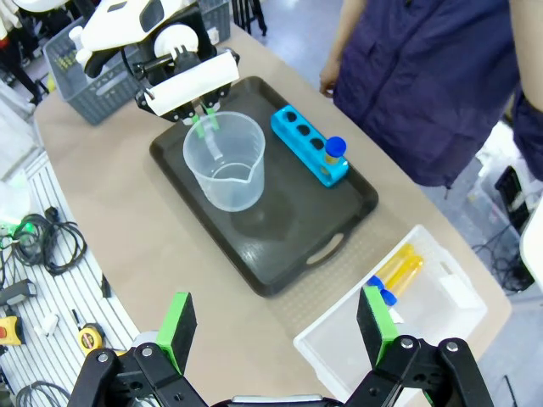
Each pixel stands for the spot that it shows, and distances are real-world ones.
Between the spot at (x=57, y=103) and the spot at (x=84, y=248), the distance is 40.9cm.
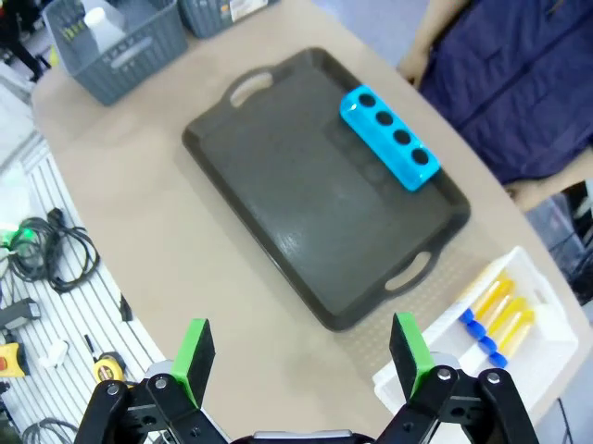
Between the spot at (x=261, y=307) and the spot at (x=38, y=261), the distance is 55.7cm.
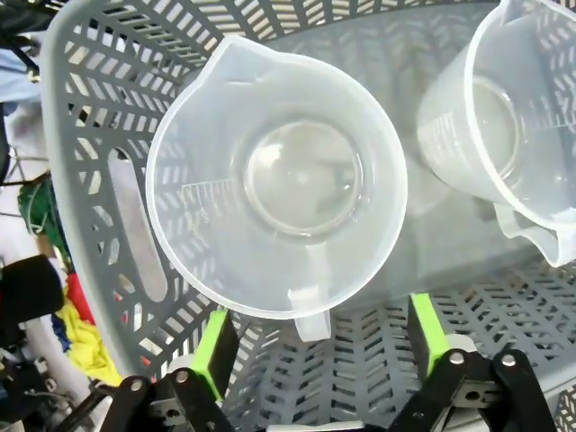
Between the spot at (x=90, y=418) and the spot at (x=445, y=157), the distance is 195.0cm.
